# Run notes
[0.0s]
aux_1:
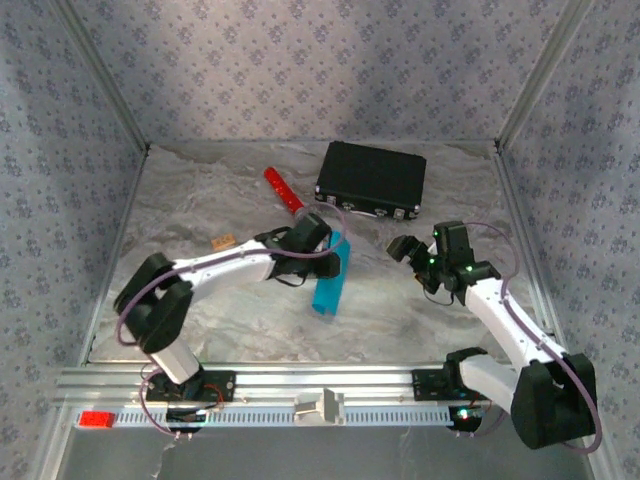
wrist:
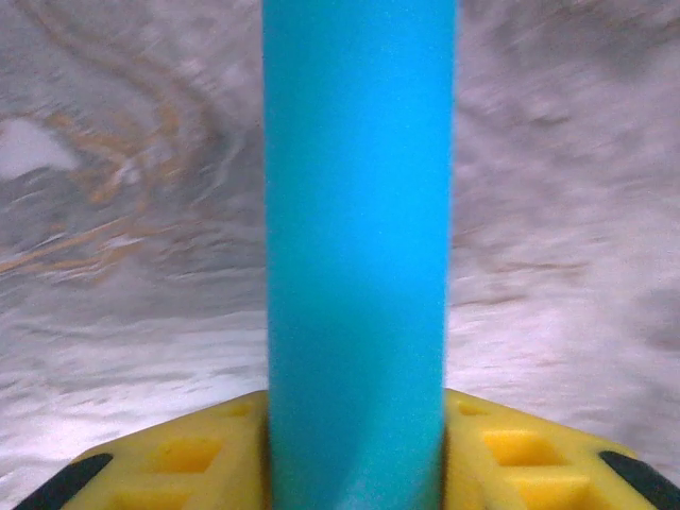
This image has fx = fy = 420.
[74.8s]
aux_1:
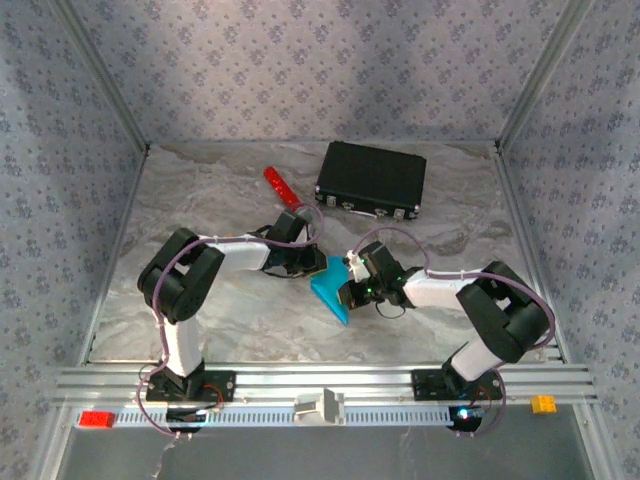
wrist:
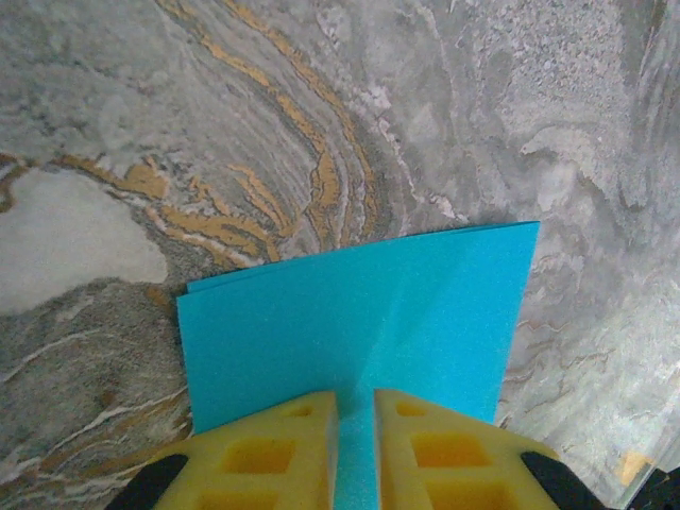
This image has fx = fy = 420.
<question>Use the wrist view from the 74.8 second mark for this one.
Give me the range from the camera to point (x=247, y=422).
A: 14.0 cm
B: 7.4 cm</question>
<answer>B</answer>
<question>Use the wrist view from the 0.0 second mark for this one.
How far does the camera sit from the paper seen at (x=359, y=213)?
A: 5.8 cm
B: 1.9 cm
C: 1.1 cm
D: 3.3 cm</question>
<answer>A</answer>
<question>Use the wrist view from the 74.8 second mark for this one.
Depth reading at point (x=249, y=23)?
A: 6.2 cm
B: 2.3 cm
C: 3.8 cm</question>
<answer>A</answer>
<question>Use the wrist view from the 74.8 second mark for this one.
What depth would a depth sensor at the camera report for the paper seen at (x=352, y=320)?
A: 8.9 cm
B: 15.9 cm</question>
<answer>A</answer>
